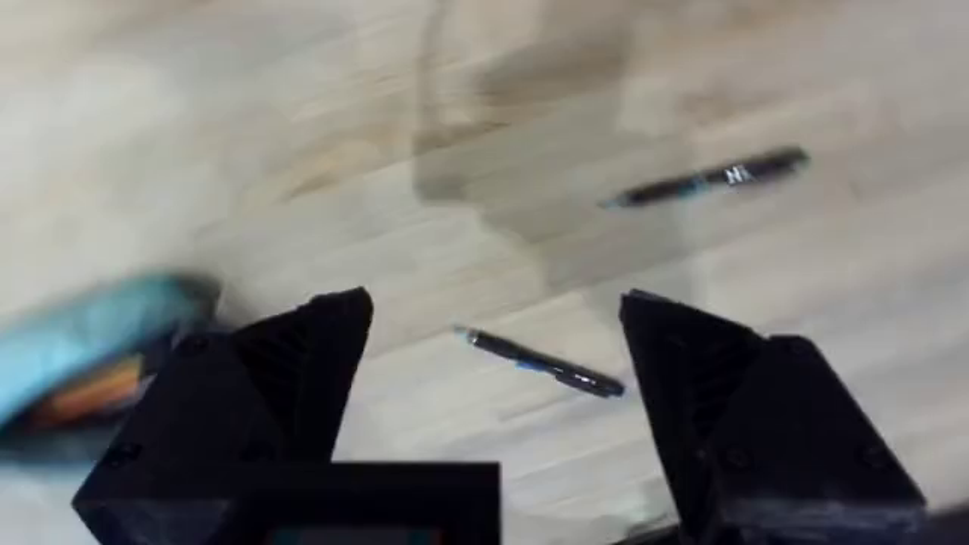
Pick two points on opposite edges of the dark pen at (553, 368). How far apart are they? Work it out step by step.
Real size ≈ 13.9 cm
Edge pixels: (458, 334), (622, 393)
Apparent size = √((622 - 458)² + (393 - 334)²) = 174 px
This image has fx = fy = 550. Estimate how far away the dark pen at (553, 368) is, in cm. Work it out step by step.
Distance from the camera = focal length · real size / apparent size = 550 · 13.9 / 174 = 43.9 cm
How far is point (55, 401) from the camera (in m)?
0.403
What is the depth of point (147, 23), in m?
0.367
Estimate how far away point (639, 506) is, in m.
0.487
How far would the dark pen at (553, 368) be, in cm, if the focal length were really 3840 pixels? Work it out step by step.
Distance from the camera = focal length · real size / apparent size = 3840 · 13.9 / 174 = 306.8 cm
